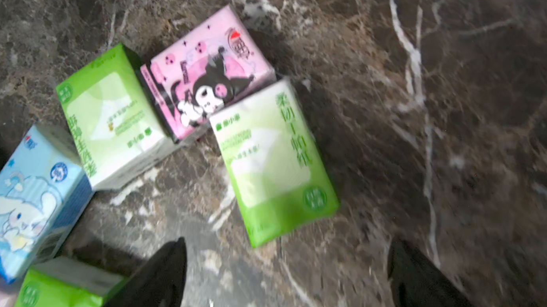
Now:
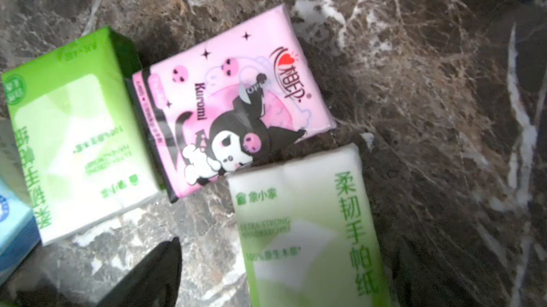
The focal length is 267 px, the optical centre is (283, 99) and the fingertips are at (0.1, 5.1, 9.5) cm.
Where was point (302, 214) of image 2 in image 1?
[257, 124]
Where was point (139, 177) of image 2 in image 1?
[151, 129]
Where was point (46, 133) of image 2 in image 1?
[88, 115]
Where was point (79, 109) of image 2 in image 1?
[108, 95]
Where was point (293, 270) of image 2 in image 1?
[256, 160]
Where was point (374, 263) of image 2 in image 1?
[308, 144]
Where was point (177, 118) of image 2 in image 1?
[171, 86]
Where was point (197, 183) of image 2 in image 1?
[189, 125]
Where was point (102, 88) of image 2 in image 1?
[121, 78]
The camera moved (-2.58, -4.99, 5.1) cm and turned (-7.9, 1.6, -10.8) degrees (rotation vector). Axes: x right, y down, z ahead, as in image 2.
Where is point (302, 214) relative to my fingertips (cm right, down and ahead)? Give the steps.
Match in image 1: (257, 124)
Lens distortion: small
Corrected for the turn = (257, 124) rotated by (7.9, -1.6, 10.8) degrees = (249, 81)
Disparity in y = 81 - 214 = -133 px
Pixels from centre = 81 - 99 = -18 px
Depth = (focal length * move down - pixels from centre * move ahead) / disparity = (267 * (-4.99) - (-18) * 5.1) / (-133) = (-1332.33 - (-91.8)) / (-133) = -1240.53 / (-133) = 9.3 cm
Right of the camera: about 0.7 cm
Down from the camera: about 3.7 cm
From the fingertips = (right, down, depth) - fingertips = (0.7, 3.7, 9.3) - (0.1, 5.1, 9.5) = (0.6, -1.4, -0.2) cm
Is that point where the fingertips would close? maybe
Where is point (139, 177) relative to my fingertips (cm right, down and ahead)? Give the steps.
Match in image 1: (151, 129)
Lens distortion: small
Corrected for the turn = (151, 129) rotated by (7.9, -1.6, 10.8) degrees = (142, 66)
Disparity in y = 66 - 177 = -111 px
Pixels from centre = 66 - 99 = -33 px
Depth = (focal length * move down - pixels from centre * move ahead) / disparity = (267 * (-4.99) - (-33) * 5.1) / (-111) = (-1332.33 - (-168.3)) / (-111) = -1164.03 / (-111) = 10.5 cm
Right of the camera: about -5.7 cm
Down from the camera: about 2.9 cm
From the fingertips = (right, down, depth) - fingertips = (-5.7, 2.9, 10.5) - (0.1, 5.1, 9.5) = (-5.8, -2.2, 1.0) cm
Is that point where the fingertips would close? no
